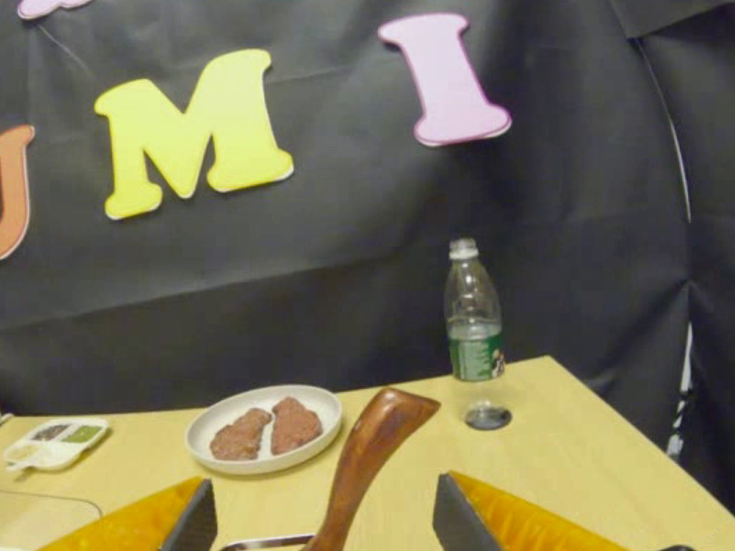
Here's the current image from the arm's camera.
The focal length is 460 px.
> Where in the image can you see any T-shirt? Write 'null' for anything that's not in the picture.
null
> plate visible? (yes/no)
Yes
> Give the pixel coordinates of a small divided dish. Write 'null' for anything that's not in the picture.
(57, 443)
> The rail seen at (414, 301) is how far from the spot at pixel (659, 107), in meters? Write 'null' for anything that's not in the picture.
null
